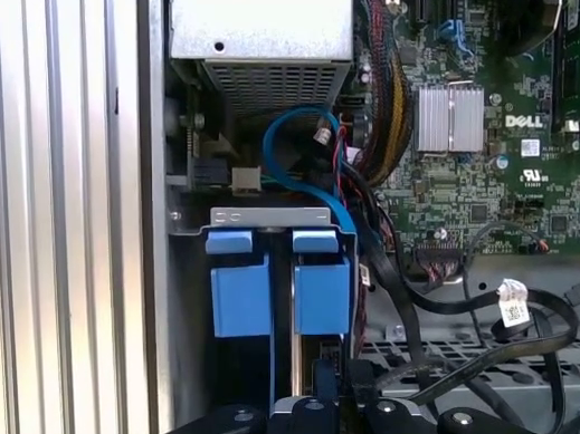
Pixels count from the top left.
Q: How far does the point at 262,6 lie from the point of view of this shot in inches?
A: 6
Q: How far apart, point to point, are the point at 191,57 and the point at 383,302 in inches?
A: 9
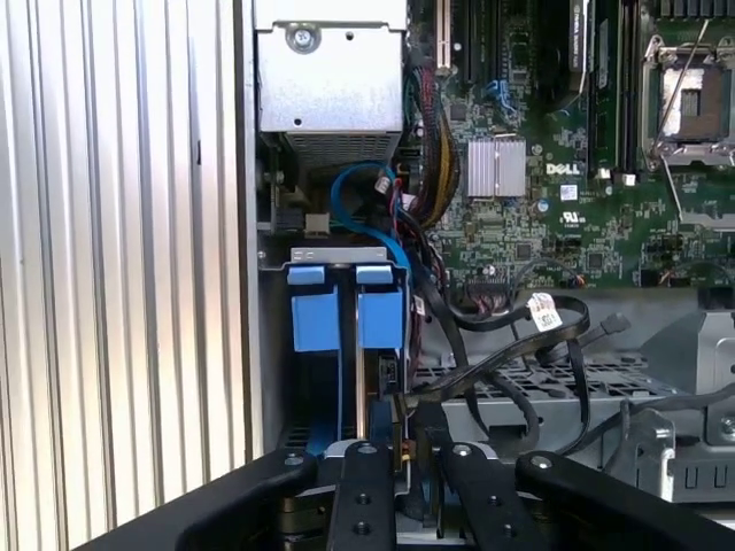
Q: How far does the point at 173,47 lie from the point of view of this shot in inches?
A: 14
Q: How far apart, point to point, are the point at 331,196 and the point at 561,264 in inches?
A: 8
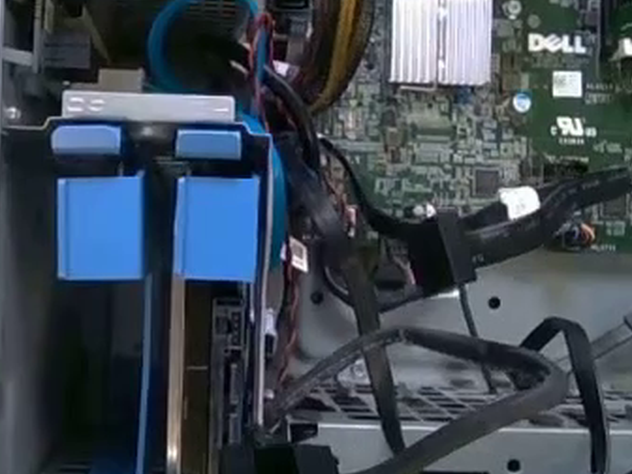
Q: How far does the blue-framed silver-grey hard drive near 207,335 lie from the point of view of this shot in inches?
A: 8
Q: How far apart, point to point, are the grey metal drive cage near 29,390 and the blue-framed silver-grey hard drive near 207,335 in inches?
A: 3
